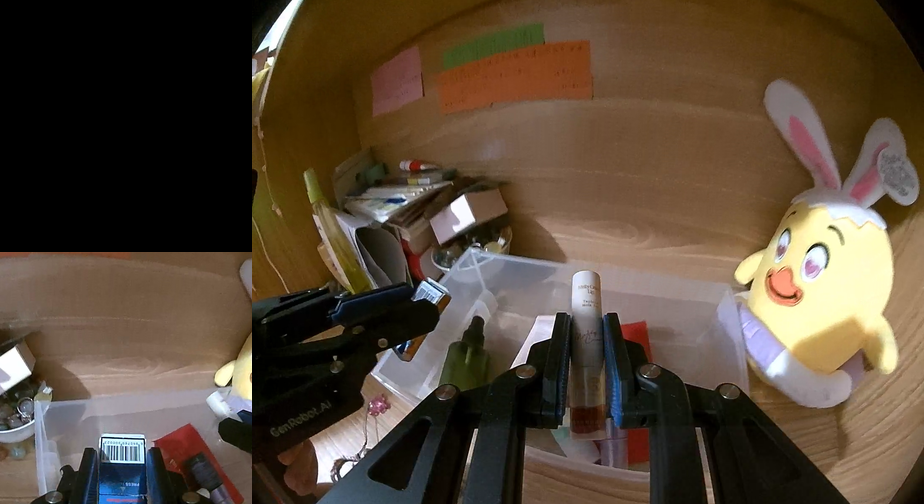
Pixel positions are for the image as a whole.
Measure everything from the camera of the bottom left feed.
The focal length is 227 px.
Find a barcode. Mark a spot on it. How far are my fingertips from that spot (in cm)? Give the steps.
Where the fingertips would meet: at (122, 456), depth ≈ 13.1 cm
Barcode: at (122, 450), depth ≈ 12.5 cm
Ahead = object depth - fingertip depth = 12.5 - 13.1 = -0.6 cm
Right of the fingertips ≈ 0.0 cm
Down from the fingertips ≈ -0.5 cm
Total distance = √(ahead² + right² + down²) = √((-0.6)² + 0.0² + (-0.5)²) = 0.8 cm
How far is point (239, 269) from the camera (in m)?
0.267
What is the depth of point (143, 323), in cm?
29.5
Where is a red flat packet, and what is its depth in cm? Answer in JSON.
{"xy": [182, 440], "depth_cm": 26.5}
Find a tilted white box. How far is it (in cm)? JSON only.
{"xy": [2, 373], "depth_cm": 20.8}
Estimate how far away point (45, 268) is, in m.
0.218
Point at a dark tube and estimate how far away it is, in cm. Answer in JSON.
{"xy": [203, 473], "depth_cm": 22.1}
